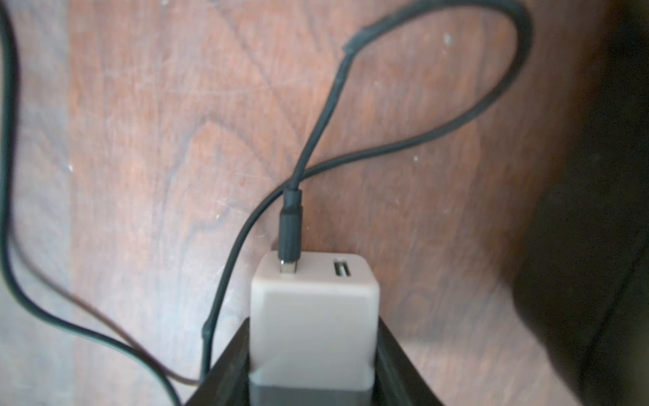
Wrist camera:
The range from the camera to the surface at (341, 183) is 9 cm.
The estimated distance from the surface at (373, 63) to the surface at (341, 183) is 4 cm.
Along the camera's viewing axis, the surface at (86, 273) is 9 cm out.
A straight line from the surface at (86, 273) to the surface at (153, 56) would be 9 cm long.
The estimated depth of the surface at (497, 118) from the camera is 9 cm.
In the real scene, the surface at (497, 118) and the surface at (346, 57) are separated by 6 cm, point to point.
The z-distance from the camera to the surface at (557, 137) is 9 cm.
